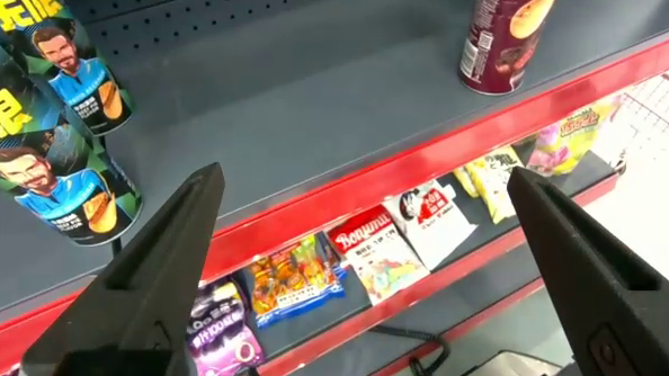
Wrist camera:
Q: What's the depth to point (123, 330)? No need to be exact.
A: Approximately 7 cm.
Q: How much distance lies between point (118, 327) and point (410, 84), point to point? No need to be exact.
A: About 38 cm.
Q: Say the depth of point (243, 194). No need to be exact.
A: Roughly 32 cm from the viewpoint.
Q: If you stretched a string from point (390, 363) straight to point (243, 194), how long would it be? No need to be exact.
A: Somewhere around 84 cm.
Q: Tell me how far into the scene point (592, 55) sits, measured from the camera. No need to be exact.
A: Roughly 41 cm from the viewpoint.
